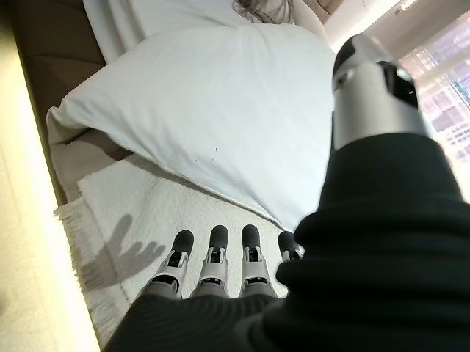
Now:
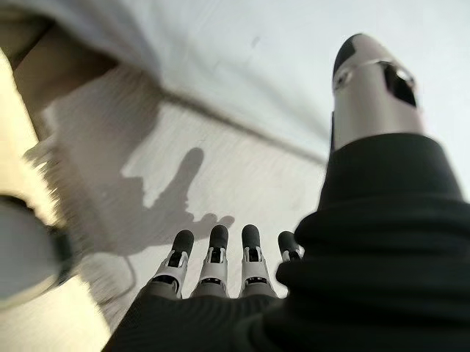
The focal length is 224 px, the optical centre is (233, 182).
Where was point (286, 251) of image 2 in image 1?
on the gripper
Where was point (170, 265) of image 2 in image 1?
on the gripper
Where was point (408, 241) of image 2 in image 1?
on the gripper
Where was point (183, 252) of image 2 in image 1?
on the gripper
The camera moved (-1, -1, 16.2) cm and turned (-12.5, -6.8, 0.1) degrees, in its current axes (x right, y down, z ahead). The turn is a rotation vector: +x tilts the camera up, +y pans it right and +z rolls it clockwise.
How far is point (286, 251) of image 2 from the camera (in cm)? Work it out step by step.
Match in image 1: it moves with the camera, so can't triangulate
Depth by eye ~ 12.9 cm
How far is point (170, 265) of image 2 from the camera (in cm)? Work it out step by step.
Match in image 1: it moves with the camera, so can't triangulate
Depth by eye ~ 12.4 cm
